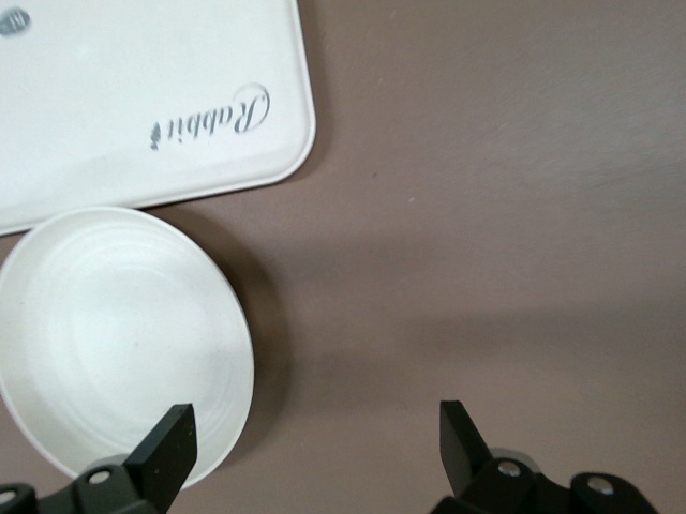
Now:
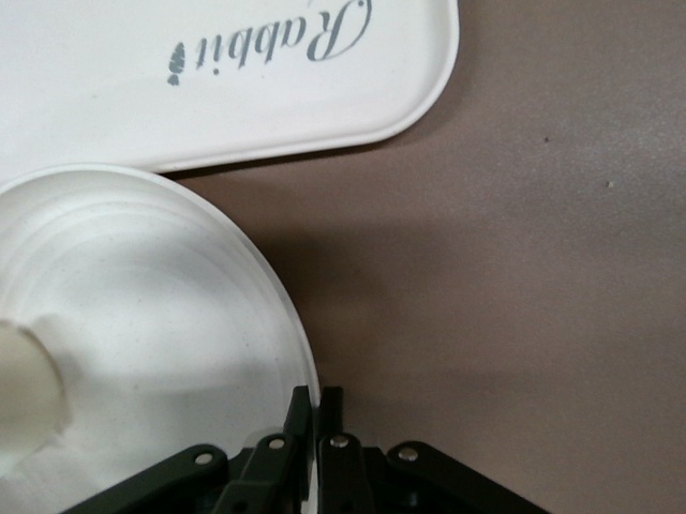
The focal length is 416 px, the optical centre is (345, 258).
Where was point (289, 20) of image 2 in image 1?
[222, 108]
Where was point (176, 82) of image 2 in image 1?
[155, 148]
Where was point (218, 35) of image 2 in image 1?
[179, 118]
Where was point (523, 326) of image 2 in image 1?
[373, 286]
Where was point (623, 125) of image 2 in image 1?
[417, 164]
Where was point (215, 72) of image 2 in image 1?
[180, 141]
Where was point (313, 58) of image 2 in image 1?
[238, 131]
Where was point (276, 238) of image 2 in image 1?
[223, 242]
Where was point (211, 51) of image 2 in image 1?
[176, 128]
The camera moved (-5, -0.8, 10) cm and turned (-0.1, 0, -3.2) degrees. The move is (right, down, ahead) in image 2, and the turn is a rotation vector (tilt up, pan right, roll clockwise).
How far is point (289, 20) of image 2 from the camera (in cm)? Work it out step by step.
Same point in image 1: (222, 108)
Lens distortion: small
Without the rotation = (222, 108) rotated by (0.1, 0, 3.2) degrees = (231, 101)
Parallax in y = 101 − 20 = 81 px
Pixels from centre = 101 − 258 = -157 px
Depth = (focal length × move down − pixels from centre × move ahead) / parallax = (416 × (-0.8) − (-157) × 10) / 81 = (-332.8 − (-1570)) / 81 = 1237.2 / 81 = 15.3 cm
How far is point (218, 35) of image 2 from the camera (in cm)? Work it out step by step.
Same point in image 1: (179, 118)
Lens distortion: small
Without the rotation = (179, 118) rotated by (0.1, 0, 3.2) degrees = (187, 108)
Parallax in y = 108 − 35 = 73 px
Pixels from centre = 108 − 258 = -150 px
Depth = (focal length × move down − pixels from centre × move ahead) / parallax = (416 × (-0.8) − (-150) × 10) / 73 = (-332.8 − (-1500)) / 73 = 1167.2 / 73 = 16.0 cm
